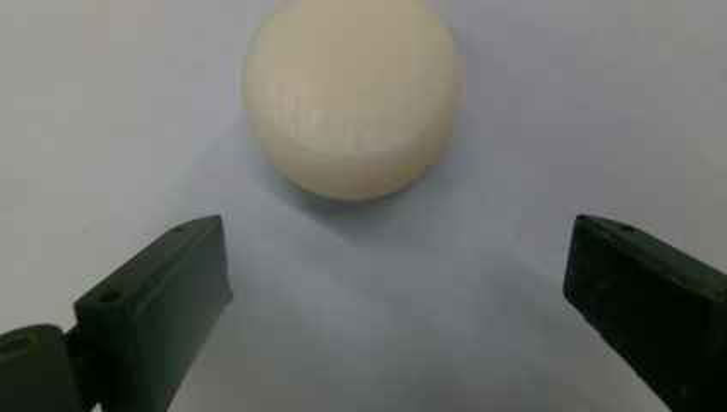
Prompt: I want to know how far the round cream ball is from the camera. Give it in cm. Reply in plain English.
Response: Approximately 10 cm.

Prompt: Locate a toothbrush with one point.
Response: No toothbrush in view, so I can't say.

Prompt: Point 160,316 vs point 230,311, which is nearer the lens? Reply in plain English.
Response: Point 160,316 is nearer.

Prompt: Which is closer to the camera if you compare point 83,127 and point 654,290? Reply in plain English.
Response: Point 654,290 is nearer the lens.

